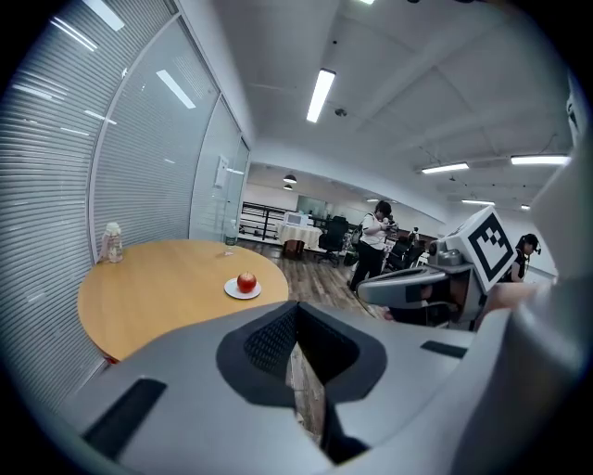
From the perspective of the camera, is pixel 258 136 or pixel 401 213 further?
pixel 401 213

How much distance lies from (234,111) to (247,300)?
2.43 meters

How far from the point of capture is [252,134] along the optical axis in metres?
2.68

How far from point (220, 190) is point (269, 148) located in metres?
1.91

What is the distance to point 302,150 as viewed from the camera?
3.21 m

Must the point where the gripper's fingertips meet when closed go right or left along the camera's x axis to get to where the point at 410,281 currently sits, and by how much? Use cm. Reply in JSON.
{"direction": "right", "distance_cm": 11.7}

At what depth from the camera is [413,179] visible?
145.14 inches

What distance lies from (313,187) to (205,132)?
12.997 feet

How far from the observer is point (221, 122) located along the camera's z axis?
1.40m

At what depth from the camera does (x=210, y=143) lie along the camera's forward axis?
134.3 cm

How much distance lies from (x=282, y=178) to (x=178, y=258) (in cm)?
444.8

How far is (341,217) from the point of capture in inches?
129.19

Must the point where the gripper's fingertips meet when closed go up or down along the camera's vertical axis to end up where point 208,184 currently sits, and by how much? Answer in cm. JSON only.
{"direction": "up", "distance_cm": 73.8}

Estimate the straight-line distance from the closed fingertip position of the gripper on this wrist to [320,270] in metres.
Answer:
2.75

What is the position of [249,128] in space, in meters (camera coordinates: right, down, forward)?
(-0.961, -2.227, 2.384)

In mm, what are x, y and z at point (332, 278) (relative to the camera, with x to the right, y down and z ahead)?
(662, 788, 2462)

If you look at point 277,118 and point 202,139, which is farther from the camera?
point 277,118

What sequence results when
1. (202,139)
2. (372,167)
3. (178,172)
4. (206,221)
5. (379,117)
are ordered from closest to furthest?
(178,172), (202,139), (206,221), (379,117), (372,167)

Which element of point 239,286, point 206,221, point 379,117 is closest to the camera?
point 239,286

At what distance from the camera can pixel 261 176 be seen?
14.665ft

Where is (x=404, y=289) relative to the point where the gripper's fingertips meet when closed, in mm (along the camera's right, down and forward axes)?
(110, 6, 15)

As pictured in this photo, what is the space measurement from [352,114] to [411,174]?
3.03 metres

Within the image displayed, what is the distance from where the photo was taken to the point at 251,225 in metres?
3.88

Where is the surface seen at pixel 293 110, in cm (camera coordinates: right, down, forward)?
(-6.7, -285.0, 254.0)

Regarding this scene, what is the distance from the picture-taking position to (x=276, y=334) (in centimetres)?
7.8

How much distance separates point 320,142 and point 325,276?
3249mm

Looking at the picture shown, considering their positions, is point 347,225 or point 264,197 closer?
point 347,225
